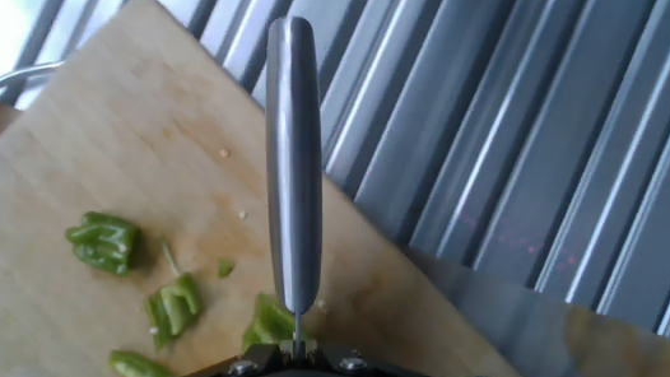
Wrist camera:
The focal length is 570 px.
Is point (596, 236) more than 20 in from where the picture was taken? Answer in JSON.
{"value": false}

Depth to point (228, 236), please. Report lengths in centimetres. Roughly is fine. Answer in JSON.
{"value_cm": 31}

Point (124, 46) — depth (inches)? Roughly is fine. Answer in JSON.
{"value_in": 12}

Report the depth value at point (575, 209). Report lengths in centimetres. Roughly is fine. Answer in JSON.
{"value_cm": 34}

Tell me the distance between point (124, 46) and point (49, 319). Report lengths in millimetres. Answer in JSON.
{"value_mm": 152}

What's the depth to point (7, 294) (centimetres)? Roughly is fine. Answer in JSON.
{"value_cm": 30}

